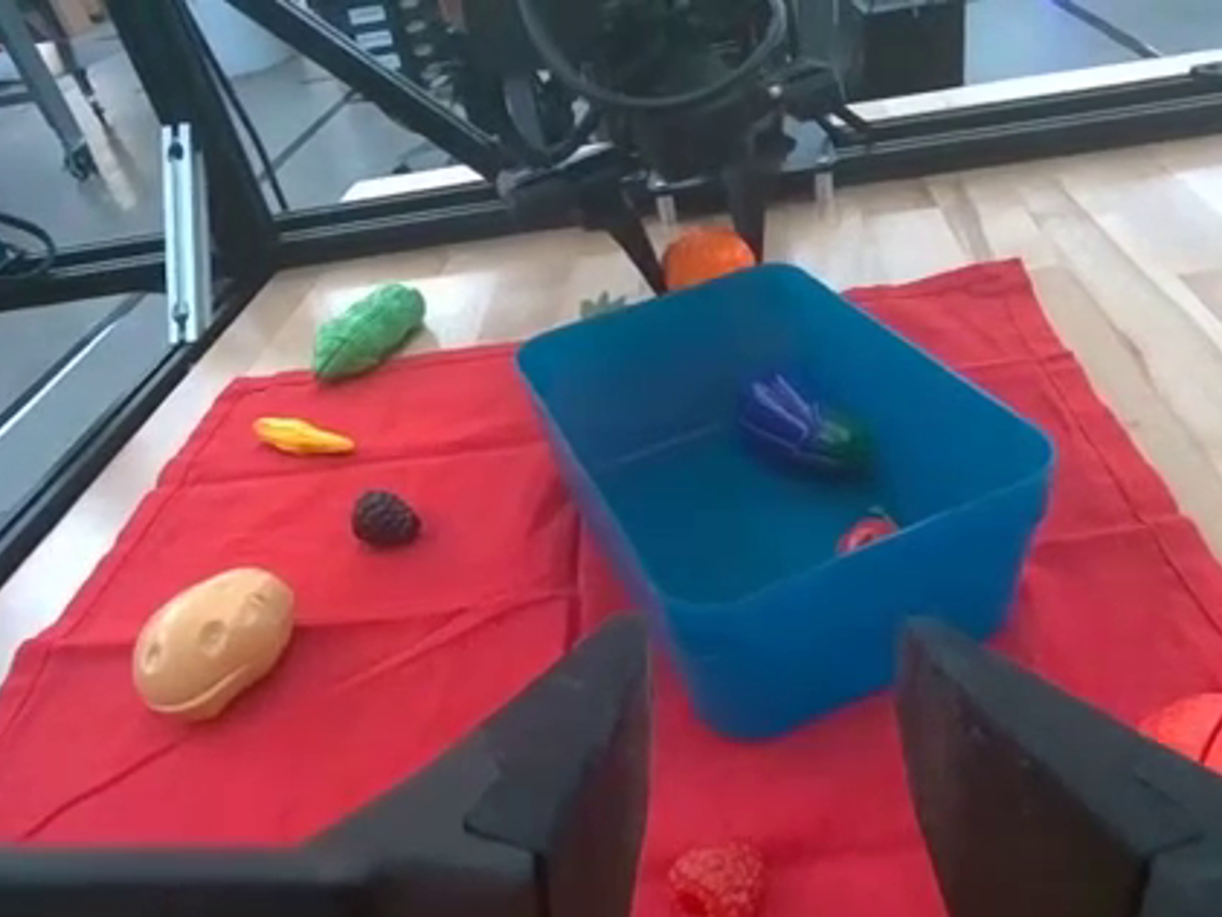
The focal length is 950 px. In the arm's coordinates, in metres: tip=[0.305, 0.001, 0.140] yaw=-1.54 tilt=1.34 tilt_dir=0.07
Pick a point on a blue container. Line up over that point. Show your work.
Blue container: at (779, 497)
Going straight down, the gripper lands: below the picture
Offset right in the picture ~ 0.004 m
Offset up in the picture ~ 0.249 m
Picture right, in the arm's axes = (cos(yaw), sin(yaw)) = (cos(-1.54), sin(-1.54)) = (0.031, -1.000)
Picture up, in the arm's axes = (-sin(yaw), cos(yaw)) = (1.000, 0.031)
Move = offset right * picture right + offset up * picture up = 0.004 * (0.031, -1.000) + 0.249 * (1.000, 0.031) = (0.249, 0.004) m
Goal = tip + move = (0.305, 0.001) + (0.249, 0.004) = (0.554, 0.005) m
Distance to move = sqrt(0.249**2 + 0.004**2) = 0.249 m
Lined up already (within 0.02 m)? 0.249 >= 0.02, so no
